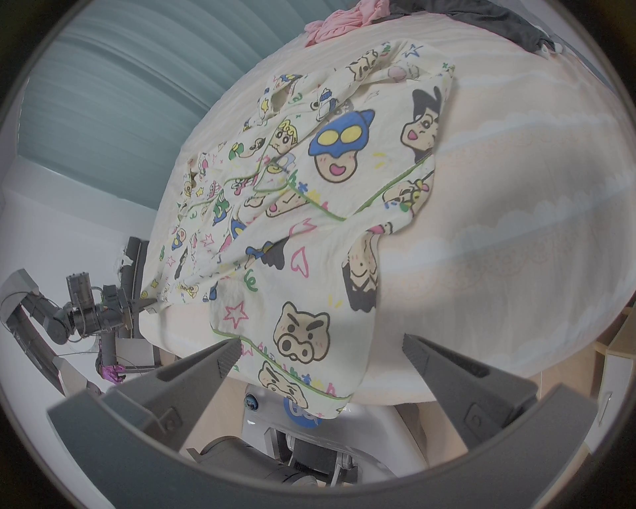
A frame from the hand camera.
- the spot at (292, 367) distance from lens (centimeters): 11.8
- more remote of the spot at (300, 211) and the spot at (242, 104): spot at (242, 104)
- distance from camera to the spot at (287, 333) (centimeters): 12.6
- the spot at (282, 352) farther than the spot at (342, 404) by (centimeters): 2.8
